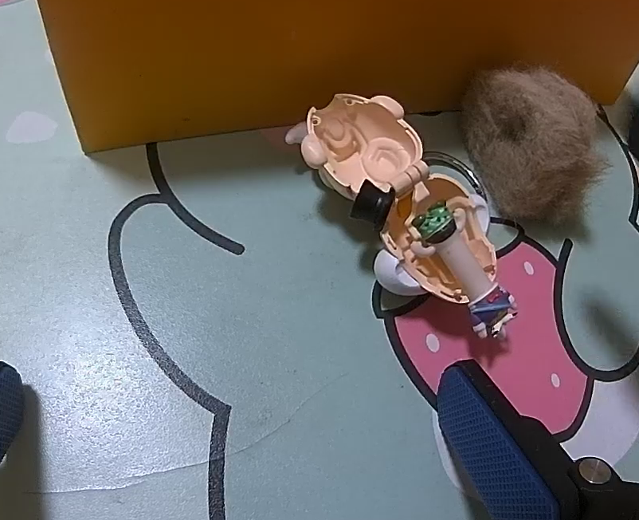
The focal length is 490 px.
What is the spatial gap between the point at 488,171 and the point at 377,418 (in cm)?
8.5

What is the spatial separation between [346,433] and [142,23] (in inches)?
4.54

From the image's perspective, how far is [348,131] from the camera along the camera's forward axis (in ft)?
0.440

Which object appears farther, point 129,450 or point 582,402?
point 582,402

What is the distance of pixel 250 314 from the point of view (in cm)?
12.5

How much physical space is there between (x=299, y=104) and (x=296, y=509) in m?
0.117

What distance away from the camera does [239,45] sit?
126mm

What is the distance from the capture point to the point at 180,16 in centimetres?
11.3

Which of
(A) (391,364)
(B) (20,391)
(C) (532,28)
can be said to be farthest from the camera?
(C) (532,28)

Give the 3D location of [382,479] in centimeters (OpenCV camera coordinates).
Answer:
(1.6, 5.2, 10.8)

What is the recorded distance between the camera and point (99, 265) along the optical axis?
0.125m

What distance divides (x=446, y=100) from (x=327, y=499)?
5.37 inches

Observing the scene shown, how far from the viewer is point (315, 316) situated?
0.418ft

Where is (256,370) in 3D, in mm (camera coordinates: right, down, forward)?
(-15, 27, 117)

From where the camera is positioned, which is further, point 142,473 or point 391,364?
point 391,364

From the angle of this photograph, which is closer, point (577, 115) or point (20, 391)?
point (20, 391)

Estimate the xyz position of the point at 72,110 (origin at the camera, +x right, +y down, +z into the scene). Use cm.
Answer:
(-7.3, -4.4, 12.8)

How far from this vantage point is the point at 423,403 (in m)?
0.119

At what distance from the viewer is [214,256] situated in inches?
5.19

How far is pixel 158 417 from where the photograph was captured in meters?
0.107

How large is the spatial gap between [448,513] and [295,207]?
9.4 centimetres

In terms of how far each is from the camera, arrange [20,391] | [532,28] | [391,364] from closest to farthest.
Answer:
[20,391] < [391,364] < [532,28]

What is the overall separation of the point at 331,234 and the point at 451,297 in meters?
0.040
